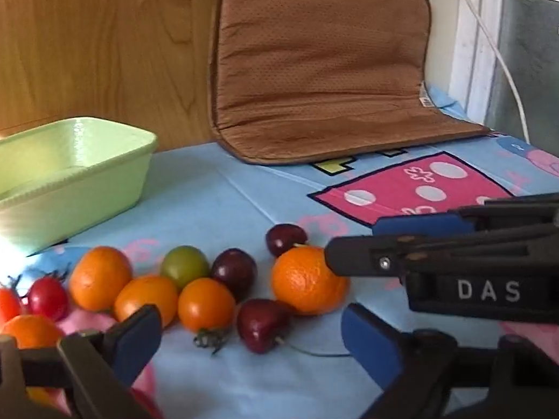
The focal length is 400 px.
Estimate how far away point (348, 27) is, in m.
0.502
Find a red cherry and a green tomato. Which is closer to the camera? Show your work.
Red cherry: at (261, 325), depth ≈ 18.5 cm
Green tomato: at (186, 266), depth ≈ 21.7 cm
Depths: 18.5 < 21.7
Answer: red cherry
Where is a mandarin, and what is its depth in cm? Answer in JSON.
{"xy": [309, 287], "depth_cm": 19.3}
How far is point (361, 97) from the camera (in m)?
0.562
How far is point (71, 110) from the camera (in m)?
0.417
